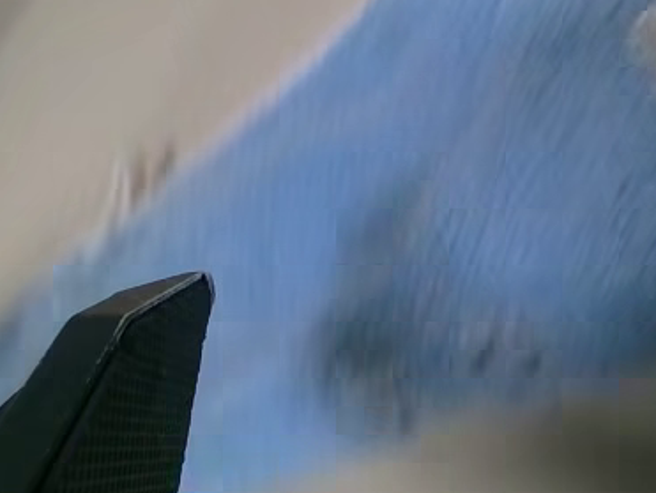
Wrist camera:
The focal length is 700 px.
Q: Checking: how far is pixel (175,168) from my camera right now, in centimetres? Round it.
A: 23 centimetres
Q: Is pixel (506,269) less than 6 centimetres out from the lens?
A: No
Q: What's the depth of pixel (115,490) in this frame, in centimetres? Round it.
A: 7 centimetres
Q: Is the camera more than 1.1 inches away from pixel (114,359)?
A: Yes
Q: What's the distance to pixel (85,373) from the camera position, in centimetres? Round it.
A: 7 centimetres
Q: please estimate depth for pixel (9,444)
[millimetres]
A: 63 millimetres
